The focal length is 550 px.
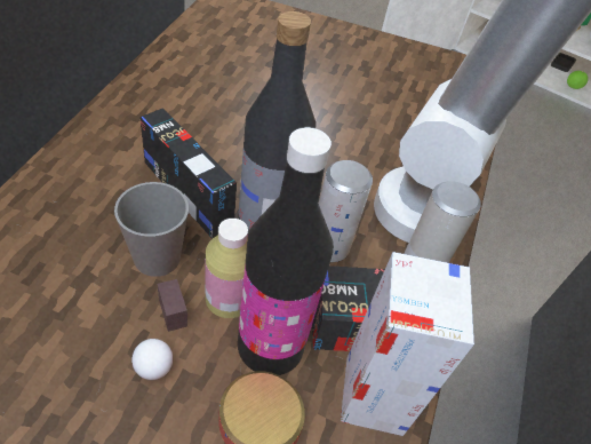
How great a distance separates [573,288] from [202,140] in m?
0.95

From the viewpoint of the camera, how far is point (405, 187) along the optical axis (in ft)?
2.44

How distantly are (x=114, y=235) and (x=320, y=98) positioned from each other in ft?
1.41

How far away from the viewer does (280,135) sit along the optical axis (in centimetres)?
56.8

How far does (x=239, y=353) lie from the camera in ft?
2.00

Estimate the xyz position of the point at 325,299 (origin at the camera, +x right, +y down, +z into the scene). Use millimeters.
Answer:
(31, 83, 599)

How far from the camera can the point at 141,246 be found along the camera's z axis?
609 millimetres

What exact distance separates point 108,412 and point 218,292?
0.556ft

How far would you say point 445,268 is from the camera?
0.48 meters

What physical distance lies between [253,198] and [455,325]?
0.28 meters

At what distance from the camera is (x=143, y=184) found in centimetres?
63.8

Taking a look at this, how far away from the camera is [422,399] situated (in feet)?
1.68

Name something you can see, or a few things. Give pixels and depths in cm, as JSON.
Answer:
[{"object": "bottle", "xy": [226, 268], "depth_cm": 57.3}, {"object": "cup", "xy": [152, 217], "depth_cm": 67.4}, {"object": "can", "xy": [444, 222], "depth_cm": 62.8}, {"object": "ball", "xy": [152, 359], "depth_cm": 55.1}]

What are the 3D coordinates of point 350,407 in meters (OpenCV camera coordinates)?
(0.054, 0.184, 0.550)

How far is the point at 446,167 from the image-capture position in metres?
0.66
